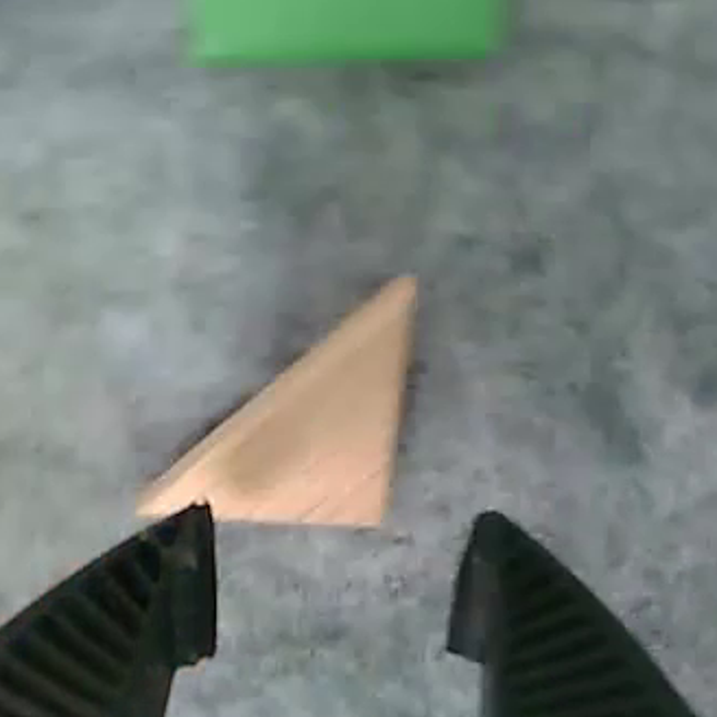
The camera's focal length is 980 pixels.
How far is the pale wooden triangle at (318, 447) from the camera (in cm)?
13.3
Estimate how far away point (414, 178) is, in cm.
12.4
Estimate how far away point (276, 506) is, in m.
0.134
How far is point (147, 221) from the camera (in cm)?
12.8
